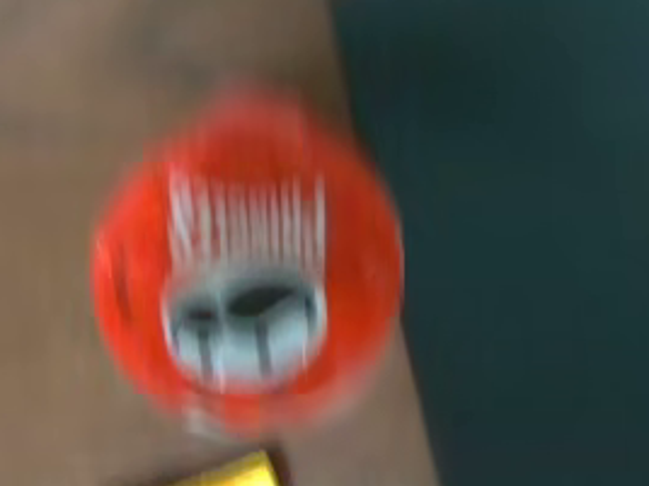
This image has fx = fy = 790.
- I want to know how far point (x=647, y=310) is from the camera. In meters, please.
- 0.265 meters
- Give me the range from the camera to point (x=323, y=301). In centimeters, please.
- 17.6 centimeters
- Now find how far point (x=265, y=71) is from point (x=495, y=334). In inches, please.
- 5.0 inches
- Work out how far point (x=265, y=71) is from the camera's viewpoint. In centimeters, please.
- 29.3 centimeters
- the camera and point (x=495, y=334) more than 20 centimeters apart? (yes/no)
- Yes
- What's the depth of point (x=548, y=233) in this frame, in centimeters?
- 27.3 centimeters
